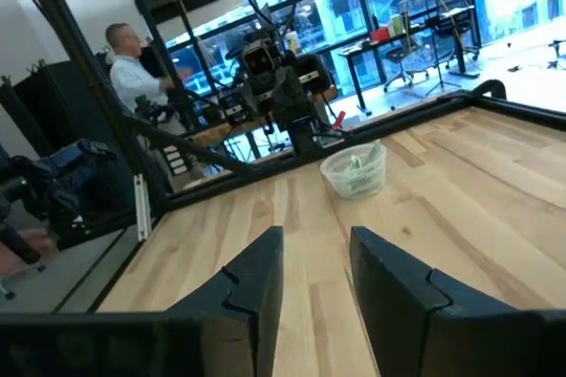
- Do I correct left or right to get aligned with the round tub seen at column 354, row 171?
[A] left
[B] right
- [B]
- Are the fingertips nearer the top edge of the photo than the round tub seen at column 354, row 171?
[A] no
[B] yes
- [A]
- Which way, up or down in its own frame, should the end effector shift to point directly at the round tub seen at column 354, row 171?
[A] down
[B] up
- [A]
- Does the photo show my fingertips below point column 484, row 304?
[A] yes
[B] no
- [B]
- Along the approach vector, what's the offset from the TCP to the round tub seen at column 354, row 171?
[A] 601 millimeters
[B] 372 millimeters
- [B]
